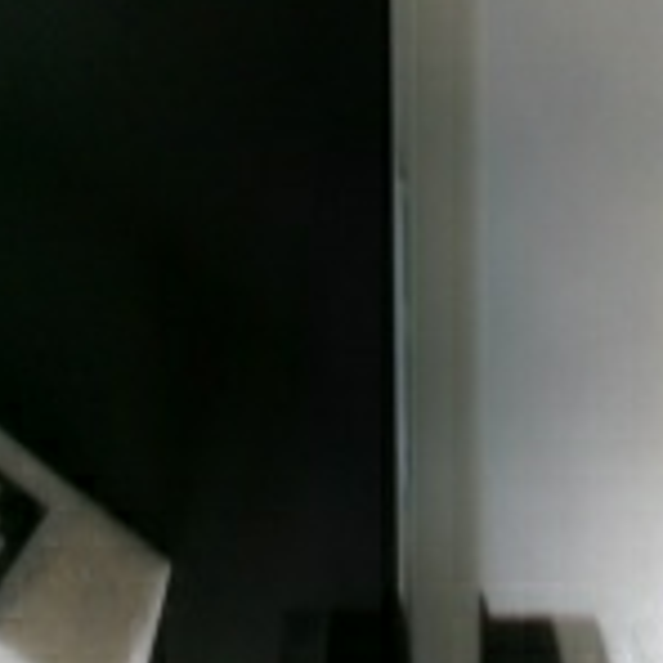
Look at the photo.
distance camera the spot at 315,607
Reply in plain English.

13.4cm from the camera.

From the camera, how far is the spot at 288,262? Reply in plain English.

Roughly 12.5cm from the viewpoint.

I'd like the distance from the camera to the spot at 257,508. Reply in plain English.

I'd estimate 13.3cm.

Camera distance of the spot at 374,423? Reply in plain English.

About 12.8cm.

